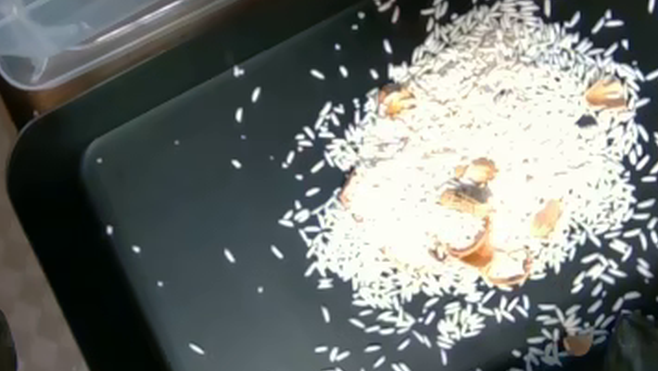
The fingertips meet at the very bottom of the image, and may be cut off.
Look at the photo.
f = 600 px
Work out how far left or right the black tray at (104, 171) is from the claw.
a. left: 8.8cm
b. right: 8.8cm
a.
How far forward, along the gripper's axis, is the black tray from the tips of the jaws?
a. 16.4cm
b. 73.1cm
c. 34.6cm
d. 7.8cm
a.
